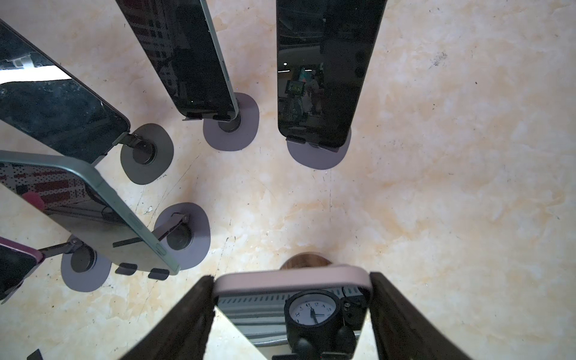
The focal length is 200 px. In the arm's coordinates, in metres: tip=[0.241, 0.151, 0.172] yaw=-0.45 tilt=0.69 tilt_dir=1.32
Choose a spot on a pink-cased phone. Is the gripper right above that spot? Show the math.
Pink-cased phone: pixel (259, 308)
Going straight down, the gripper lands at: (289, 290)
Error right in the image ≈ -0.014 m
Error up in the image ≈ -0.007 m
Image right, in the arm's axes = (cos(yaw), sin(yaw)) = (cos(-0.45), sin(-0.45)) = (0.900, -0.435)
Image up, in the arm's axes = (-sin(yaw), cos(yaw)) = (0.435, 0.900)
Move = error right · image right + error up · image up = -0.014 · (0.900, -0.435) + (-0.007) · (0.435, 0.900) = (-0.016, 0.000) m
Goal = tip + move = (0.241, 0.151) + (-0.016, 0.000) = (0.225, 0.151) m
Length of the move = √((-0.016)² + 0.000²) = 0.016 m
Lined up (within 0.02 m)? 0.016 < 0.02, so yes
